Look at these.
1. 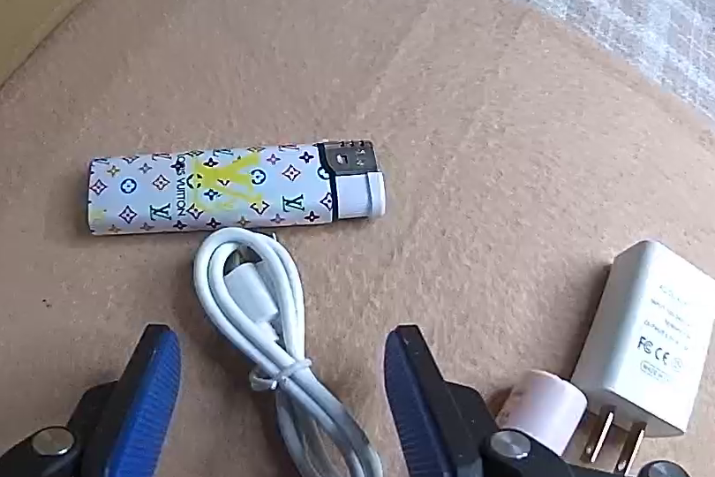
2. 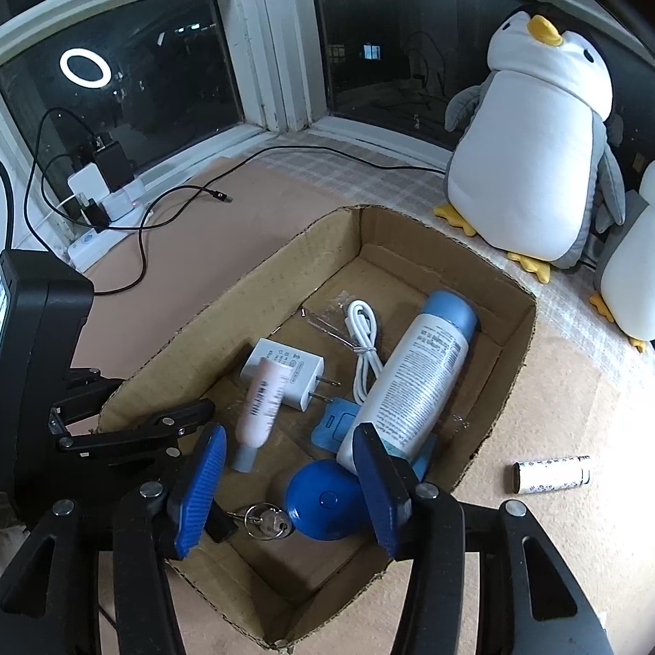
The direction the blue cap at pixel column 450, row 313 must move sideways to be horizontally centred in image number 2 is left.
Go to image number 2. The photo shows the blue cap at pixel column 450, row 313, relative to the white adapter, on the right.
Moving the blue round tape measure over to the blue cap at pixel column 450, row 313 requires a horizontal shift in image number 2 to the right.
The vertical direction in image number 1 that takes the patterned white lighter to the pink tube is down.
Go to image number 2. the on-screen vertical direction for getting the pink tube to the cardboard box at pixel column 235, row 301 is up
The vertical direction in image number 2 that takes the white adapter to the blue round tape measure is down.
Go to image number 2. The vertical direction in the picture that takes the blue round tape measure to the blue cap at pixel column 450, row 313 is up.
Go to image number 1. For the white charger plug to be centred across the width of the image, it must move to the left.
